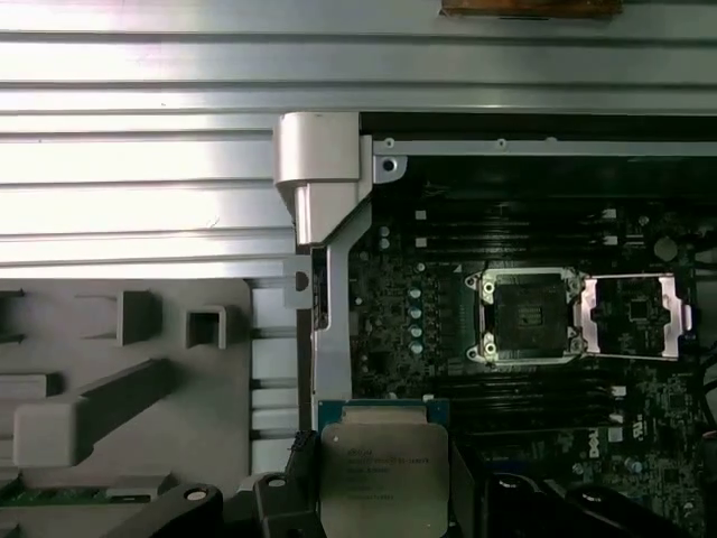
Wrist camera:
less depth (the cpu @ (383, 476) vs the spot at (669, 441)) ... cpu @ (383, 476)
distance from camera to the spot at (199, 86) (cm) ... 35
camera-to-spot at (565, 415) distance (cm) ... 35
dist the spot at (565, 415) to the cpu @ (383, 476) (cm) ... 25
